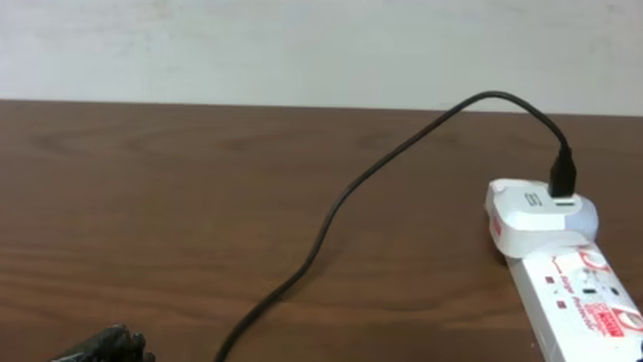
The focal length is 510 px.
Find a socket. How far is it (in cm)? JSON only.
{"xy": [586, 323], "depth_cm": 29.8}
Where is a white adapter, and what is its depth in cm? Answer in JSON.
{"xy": [538, 216], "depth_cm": 33.9}
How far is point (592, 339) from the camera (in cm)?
28.7
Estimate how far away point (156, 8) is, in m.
0.560
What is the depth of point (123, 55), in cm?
58.6
